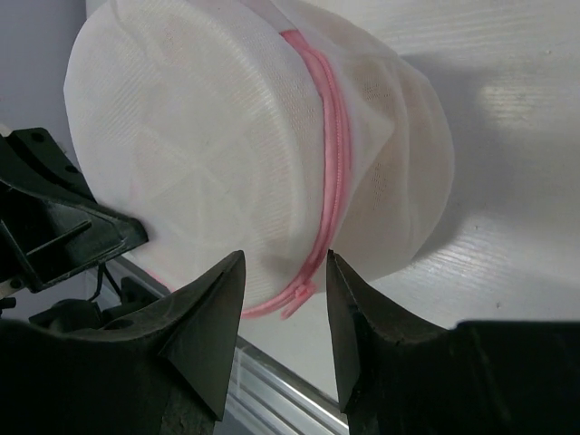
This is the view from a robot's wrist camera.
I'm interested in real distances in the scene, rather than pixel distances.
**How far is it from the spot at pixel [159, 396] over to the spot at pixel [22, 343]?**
about 0.03 m

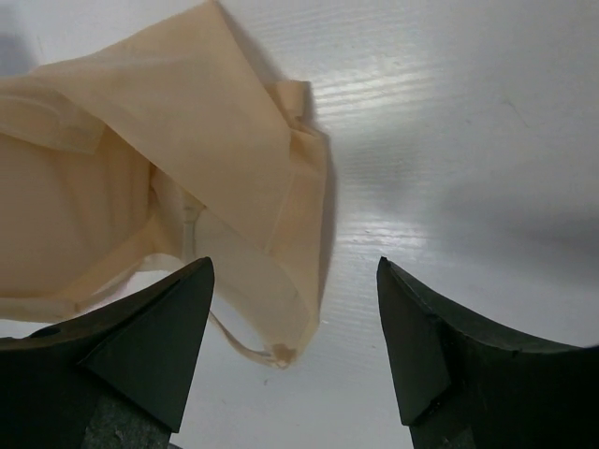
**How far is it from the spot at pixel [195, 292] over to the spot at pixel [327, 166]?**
about 0.11 m

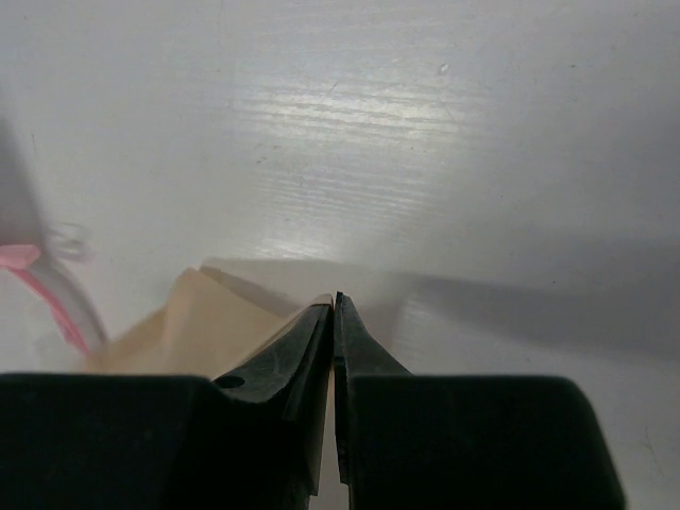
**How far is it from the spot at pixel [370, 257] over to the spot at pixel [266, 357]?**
about 0.10 m

